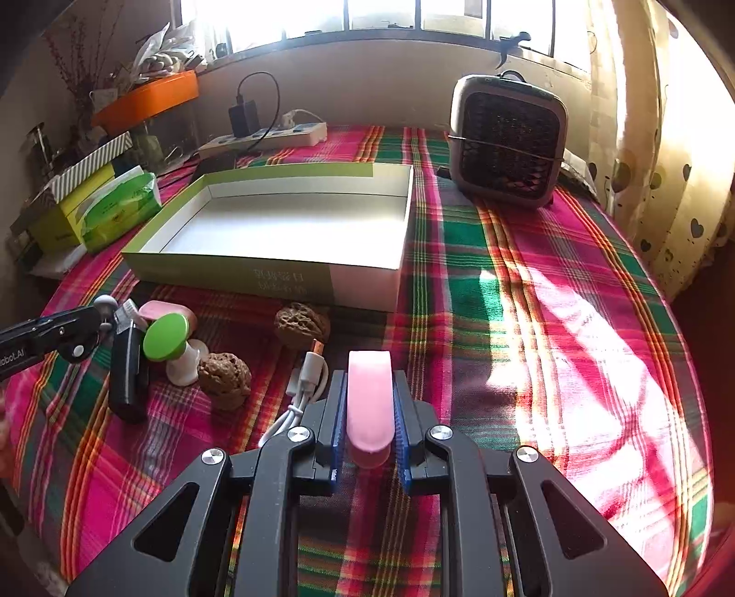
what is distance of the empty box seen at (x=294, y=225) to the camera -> 23.8 cm
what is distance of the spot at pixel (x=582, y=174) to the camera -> 29.5 cm
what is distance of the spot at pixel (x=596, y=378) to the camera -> 13.2 cm
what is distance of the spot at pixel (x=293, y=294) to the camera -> 17.6 cm
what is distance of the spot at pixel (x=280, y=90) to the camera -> 46.1 cm
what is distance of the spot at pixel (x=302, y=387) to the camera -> 13.2 cm
